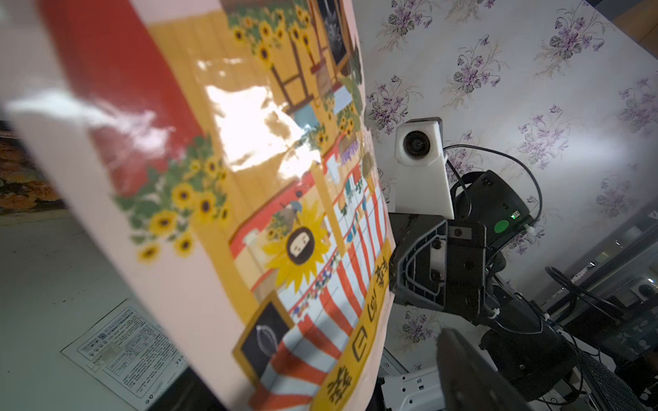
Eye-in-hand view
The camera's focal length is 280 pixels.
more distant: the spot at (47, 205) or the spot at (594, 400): the spot at (594, 400)
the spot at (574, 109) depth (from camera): 0.618 m
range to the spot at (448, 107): 0.694 m
